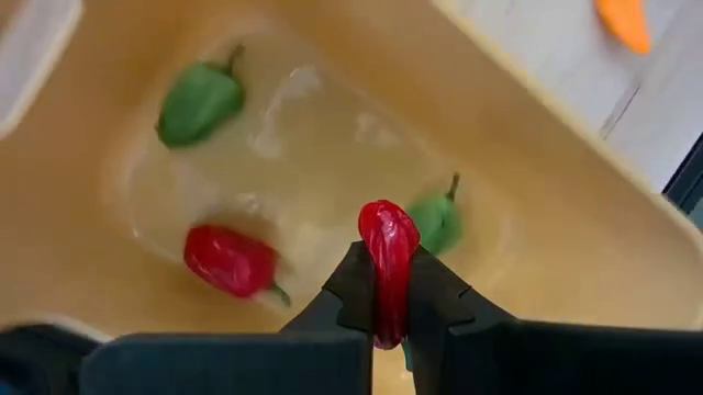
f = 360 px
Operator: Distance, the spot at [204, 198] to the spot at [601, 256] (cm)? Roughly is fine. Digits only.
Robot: 16
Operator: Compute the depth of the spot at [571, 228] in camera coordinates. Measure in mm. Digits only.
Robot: 140
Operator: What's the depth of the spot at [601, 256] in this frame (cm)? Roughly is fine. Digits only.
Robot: 13
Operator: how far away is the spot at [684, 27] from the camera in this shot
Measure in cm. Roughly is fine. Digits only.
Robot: 17
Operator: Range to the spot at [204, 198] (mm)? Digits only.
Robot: 161
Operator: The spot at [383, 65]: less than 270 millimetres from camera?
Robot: yes
